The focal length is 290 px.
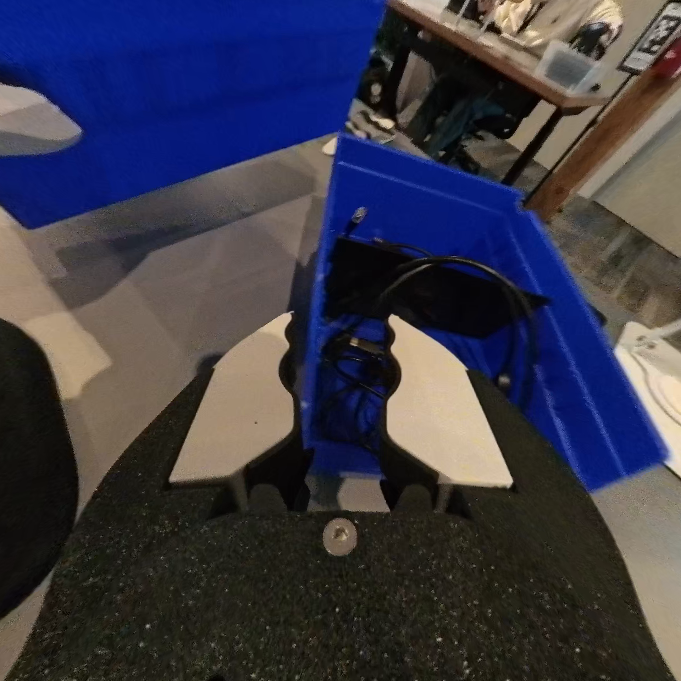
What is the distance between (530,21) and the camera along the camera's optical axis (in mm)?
1572

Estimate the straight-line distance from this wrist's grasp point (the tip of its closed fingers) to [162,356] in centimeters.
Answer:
15.8

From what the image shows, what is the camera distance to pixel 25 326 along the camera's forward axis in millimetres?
205

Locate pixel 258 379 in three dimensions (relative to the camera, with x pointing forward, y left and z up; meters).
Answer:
(0.087, 0.025, -0.012)

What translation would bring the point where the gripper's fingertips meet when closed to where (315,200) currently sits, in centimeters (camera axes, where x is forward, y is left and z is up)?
(23.8, 3.3, 17.7)

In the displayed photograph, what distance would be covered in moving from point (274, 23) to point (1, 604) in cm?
32.6

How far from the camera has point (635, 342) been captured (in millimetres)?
371

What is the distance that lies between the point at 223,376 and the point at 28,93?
0.478 ft

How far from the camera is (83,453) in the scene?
6.91 inches

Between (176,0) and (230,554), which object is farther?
(176,0)

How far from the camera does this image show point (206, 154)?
7.91 inches

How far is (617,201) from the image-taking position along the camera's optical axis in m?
2.731

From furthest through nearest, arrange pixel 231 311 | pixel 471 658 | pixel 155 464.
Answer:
pixel 231 311 → pixel 155 464 → pixel 471 658

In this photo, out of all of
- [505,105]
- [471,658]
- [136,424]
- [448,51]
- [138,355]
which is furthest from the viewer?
[448,51]

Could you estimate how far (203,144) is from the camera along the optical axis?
0.633 ft

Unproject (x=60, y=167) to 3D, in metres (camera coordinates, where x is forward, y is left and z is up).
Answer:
(0.147, 0.144, 0.089)

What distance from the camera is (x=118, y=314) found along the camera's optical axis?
8.96 inches

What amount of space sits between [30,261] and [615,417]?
44.8 centimetres

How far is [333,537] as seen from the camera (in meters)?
0.050

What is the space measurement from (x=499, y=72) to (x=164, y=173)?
1746 millimetres

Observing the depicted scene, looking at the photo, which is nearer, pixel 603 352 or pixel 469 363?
pixel 603 352

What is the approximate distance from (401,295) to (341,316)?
0.195 feet

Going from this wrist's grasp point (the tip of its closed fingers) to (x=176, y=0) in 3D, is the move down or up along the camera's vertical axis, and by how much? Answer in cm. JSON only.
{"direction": "up", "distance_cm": 14.4}

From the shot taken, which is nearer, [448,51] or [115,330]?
[115,330]

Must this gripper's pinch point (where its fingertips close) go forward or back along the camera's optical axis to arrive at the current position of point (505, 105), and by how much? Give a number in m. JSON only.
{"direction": "forward", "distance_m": 1.152}

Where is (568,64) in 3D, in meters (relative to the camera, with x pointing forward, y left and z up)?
(1.173, -0.936, 1.134)

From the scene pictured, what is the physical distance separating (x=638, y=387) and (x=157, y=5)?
0.533m
